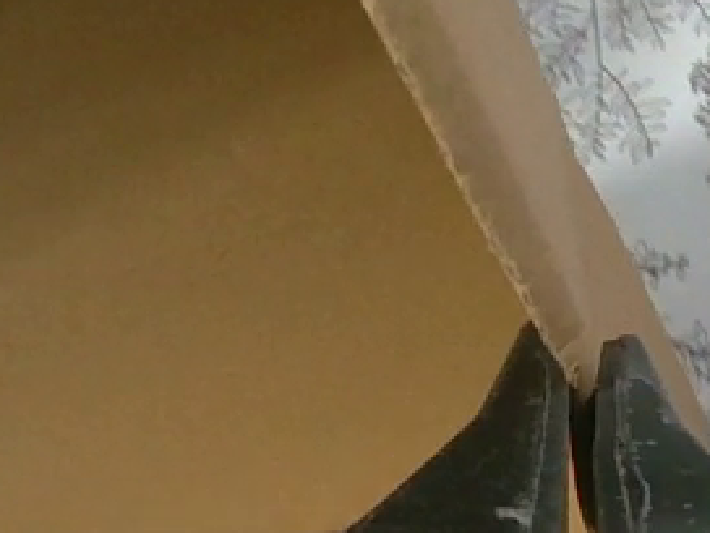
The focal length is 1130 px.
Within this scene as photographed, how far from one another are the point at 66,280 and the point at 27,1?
50 millimetres

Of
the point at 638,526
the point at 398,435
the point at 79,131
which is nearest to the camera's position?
the point at 638,526

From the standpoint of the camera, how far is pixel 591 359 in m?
0.123

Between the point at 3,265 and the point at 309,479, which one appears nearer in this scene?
the point at 3,265

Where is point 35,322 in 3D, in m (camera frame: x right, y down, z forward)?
(-0.047, 0.008, 0.186)

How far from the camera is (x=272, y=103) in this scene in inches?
6.07

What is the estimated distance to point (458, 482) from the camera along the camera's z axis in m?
0.093

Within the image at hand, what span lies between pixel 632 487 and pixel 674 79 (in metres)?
0.201

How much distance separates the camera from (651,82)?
27.4 centimetres

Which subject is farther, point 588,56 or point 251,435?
point 588,56

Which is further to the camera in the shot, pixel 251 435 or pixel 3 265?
pixel 251 435

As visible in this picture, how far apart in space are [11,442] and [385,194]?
3.38 inches

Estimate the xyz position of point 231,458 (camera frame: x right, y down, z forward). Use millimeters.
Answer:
(-21, 34, 210)

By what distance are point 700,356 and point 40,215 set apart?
13.4cm

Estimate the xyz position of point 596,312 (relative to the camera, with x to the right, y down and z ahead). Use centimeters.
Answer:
(2.8, 0.5, 12.6)

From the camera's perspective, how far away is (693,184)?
254 millimetres

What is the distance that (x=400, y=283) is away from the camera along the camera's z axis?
0.574 feet

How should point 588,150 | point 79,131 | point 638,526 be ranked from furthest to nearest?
point 588,150, point 79,131, point 638,526

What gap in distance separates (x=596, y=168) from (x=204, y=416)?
0.117 metres

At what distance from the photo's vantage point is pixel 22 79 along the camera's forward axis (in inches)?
6.00

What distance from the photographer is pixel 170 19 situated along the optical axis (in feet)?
0.473

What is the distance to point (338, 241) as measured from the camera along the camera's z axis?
0.561 feet

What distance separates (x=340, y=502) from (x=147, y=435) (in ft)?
0.125
